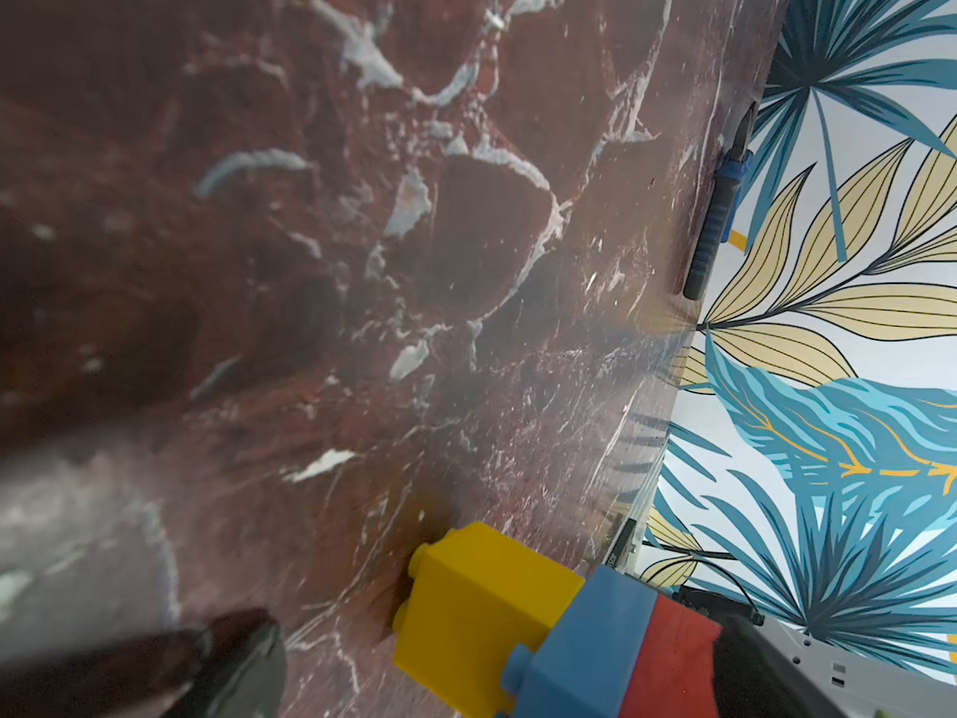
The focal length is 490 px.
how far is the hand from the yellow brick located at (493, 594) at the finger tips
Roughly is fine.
3cm
